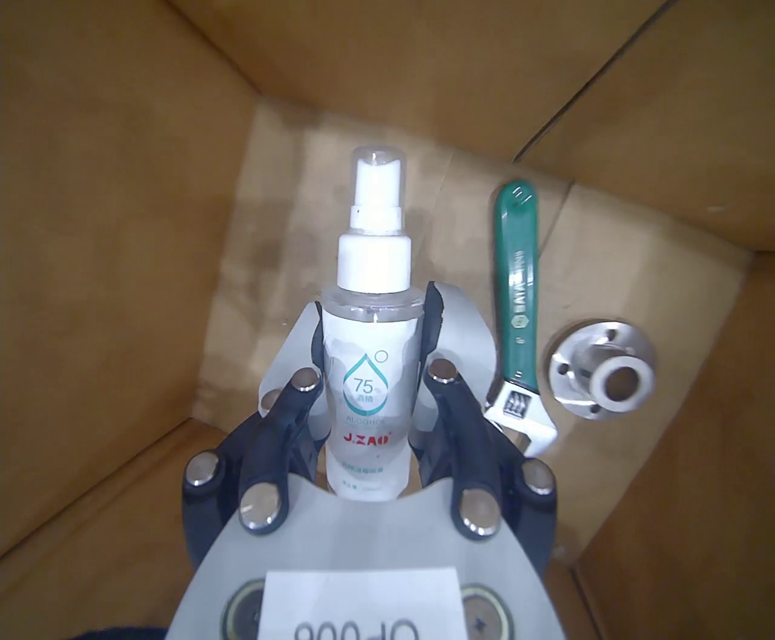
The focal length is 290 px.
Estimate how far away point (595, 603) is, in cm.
15.1
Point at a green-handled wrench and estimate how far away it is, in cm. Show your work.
Location: (517, 407)
Opposite edges: (501, 190), (521, 432)
Apparent size = √((521 − 501)² + (432 − 190)²) = 243 px
Physical size ≈ 13.3 cm
Distance = focal length × physical size ÷ apparent size = 290 × 13.3 ÷ 243 = 15.9 cm
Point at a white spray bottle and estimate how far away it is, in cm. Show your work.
Location: (372, 312)
Opposite edges: (323, 324), (421, 324)
Apparent size = 421 − 323 = 98 px
Physical size ≈ 3.5 cm
Distance = focal length × physical size ÷ apparent size = 290 × 3.5 ÷ 98 = 10.4 cm
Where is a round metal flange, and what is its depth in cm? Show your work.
Location: (601, 365)
Opposite edges: (547, 370), (654, 370)
Apparent size = 654 − 547 = 107 px
Physical size ≈ 5.3 cm
Distance = focal length × physical size ÷ apparent size = 290 × 5.3 ÷ 107 = 14.4 cm
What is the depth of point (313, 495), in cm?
6.0
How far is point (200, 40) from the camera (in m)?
0.115
